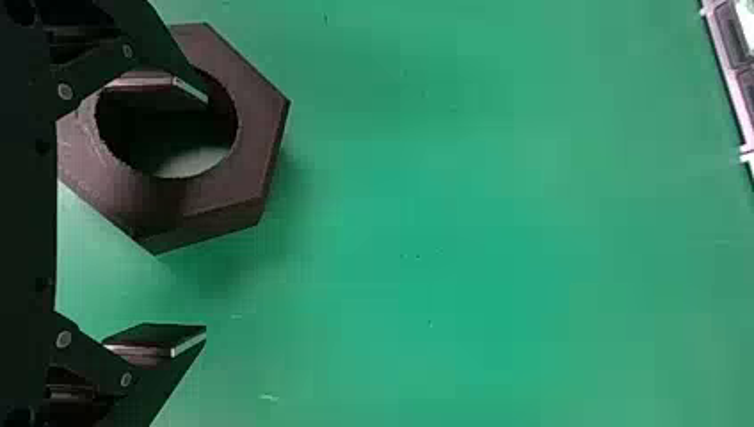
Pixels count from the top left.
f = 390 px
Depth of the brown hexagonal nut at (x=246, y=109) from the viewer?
0.161 metres
